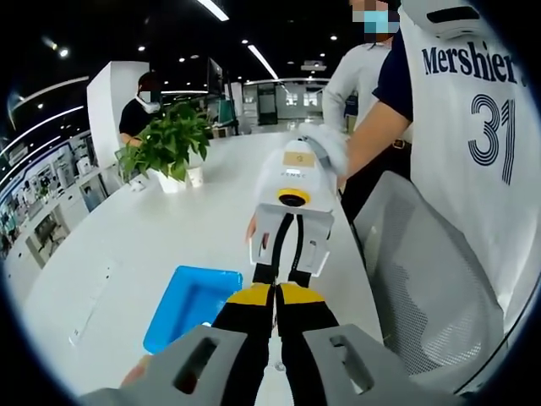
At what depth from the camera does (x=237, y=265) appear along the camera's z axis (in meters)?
0.336

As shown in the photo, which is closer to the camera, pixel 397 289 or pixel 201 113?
pixel 397 289

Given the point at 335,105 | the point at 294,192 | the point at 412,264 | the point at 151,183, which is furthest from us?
the point at 151,183

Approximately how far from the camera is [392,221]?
0.972 feet

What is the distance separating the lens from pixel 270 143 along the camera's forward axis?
125.2 centimetres

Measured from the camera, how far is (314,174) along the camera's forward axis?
0.445 feet

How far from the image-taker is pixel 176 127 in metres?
0.512

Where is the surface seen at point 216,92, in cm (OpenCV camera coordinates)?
(-57.4, -114.6, 150.8)

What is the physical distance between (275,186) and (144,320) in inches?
13.16

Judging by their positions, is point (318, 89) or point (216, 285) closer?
point (216, 285)

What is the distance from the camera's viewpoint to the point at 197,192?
634 millimetres

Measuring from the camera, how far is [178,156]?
0.544 metres

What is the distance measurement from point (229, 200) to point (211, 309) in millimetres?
369

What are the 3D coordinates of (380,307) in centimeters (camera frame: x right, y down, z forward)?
(19.3, 18.5, 23.7)

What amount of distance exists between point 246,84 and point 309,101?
2.201 m

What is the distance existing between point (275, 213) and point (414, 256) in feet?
0.833

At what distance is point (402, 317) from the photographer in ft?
0.610
